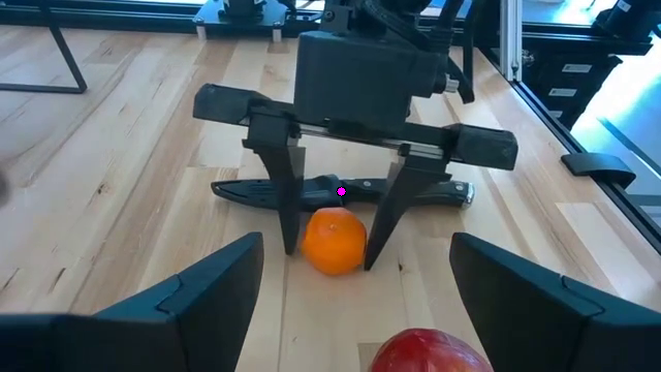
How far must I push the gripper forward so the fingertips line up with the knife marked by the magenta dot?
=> 0.136 m
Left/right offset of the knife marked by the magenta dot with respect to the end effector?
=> left by 0.004 m
